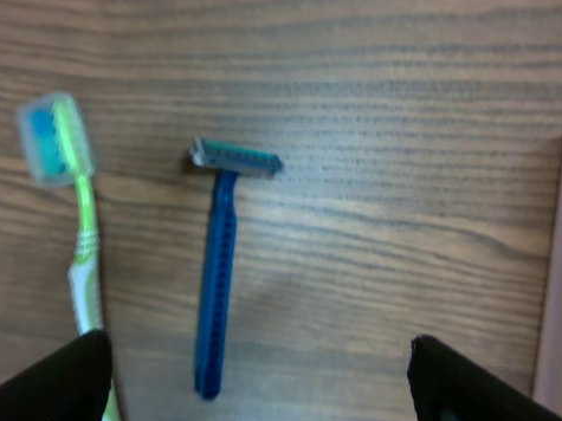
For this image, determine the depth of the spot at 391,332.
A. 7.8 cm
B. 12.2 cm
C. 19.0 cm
C.
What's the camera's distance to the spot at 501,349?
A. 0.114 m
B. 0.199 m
B.
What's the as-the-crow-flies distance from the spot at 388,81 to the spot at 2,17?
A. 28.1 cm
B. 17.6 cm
B.
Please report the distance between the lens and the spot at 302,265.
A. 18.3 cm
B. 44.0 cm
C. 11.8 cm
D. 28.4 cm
A.
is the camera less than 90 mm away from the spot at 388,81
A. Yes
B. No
B.
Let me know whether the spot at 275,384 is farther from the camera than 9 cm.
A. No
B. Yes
B.
